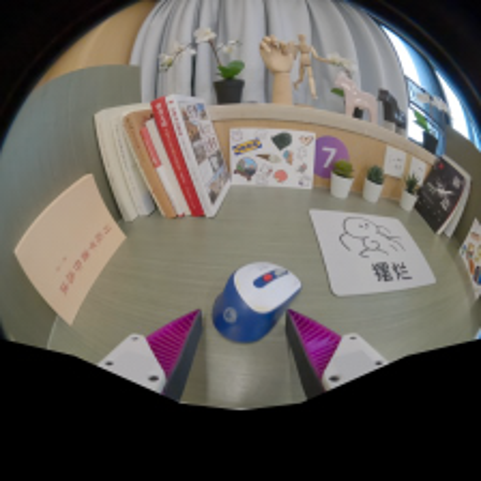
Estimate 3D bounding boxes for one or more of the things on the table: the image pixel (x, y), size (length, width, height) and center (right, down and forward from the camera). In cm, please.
1. blue and white computer mouse: [254, 297], [9.8, 6.1, 4.1], [1.7, 6.5, 19.5] cm

